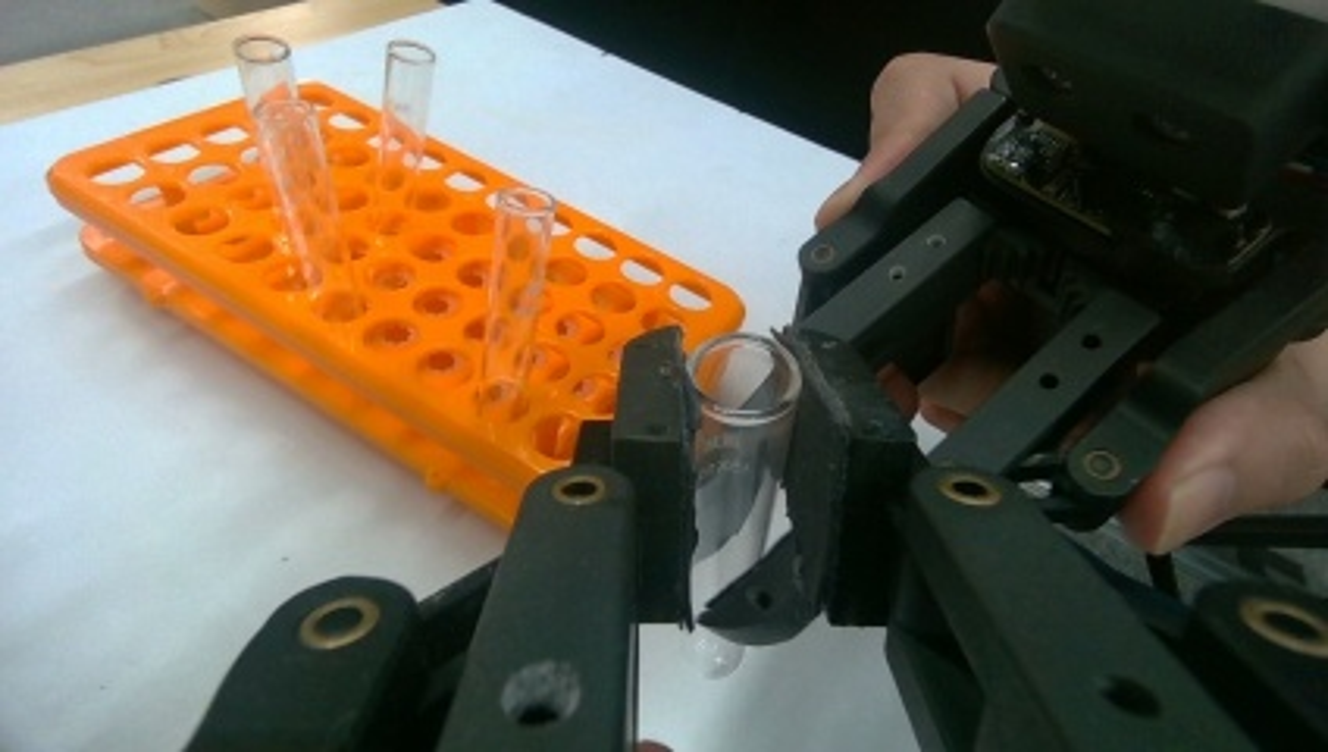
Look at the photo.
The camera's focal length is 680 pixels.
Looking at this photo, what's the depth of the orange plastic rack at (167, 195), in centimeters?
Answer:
It's roughly 25.4 cm from the lens.
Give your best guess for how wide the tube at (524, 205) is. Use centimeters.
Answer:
Just about 1.4 cm.
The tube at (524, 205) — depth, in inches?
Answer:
About 6.9 in from the camera.
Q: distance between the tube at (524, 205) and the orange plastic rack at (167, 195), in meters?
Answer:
Just about 0.173 m.
